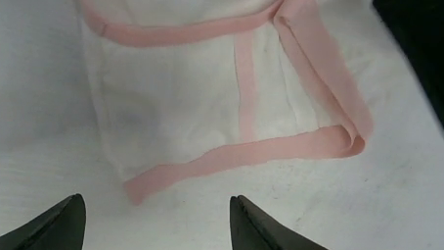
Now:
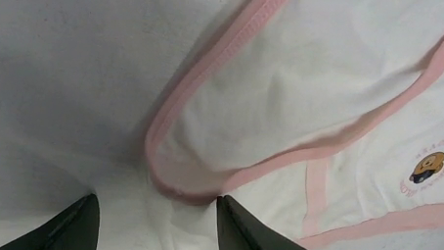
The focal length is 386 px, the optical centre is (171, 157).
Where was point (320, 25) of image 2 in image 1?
out of view
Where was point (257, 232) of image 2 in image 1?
on the gripper
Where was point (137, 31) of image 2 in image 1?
out of view
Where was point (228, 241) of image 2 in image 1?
on the gripper
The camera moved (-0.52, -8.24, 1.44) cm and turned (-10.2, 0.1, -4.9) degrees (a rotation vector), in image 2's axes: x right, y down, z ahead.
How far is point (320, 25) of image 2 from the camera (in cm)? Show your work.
Match in image 1: out of view, so can't triangulate
Depth by eye ~ 12.9 cm
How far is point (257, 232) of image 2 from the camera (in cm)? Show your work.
Match in image 1: it moves with the camera, so can't triangulate
Depth by eye ~ 10.1 cm
